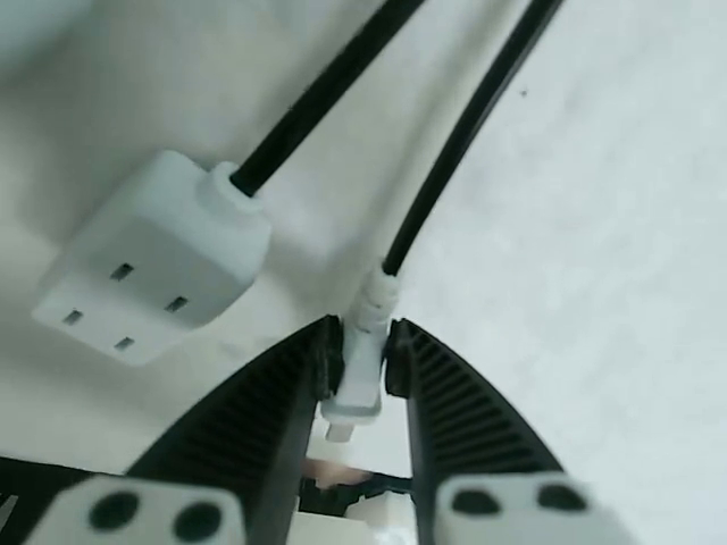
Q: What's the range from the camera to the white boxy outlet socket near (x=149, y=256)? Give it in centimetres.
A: Somewhere near 9.6 cm.
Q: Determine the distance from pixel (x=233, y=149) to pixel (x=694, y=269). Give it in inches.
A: I'd say 4.0 in.
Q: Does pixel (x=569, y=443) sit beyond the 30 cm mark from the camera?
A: no
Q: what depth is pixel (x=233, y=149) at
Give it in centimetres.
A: I'd say 10.0 cm.
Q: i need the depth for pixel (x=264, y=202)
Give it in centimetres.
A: Maybe 10.7 cm.
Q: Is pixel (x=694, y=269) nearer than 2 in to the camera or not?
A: no
